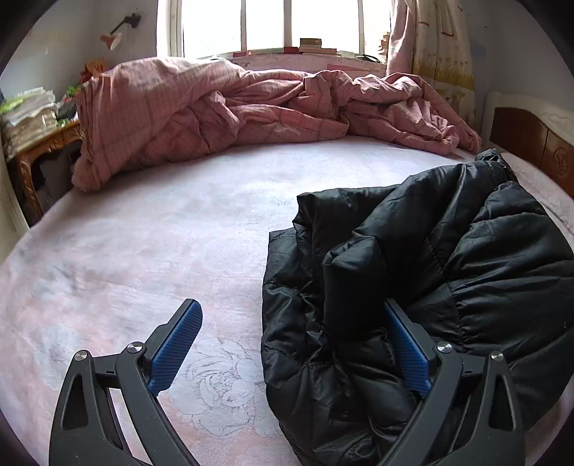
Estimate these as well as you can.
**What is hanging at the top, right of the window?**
A curtain

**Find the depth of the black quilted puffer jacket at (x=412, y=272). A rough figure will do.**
0.11 m

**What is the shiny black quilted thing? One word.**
Jacket

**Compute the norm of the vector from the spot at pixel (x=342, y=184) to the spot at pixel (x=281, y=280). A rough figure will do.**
0.25 m

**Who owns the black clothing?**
I can't tell who owns it from the photo.

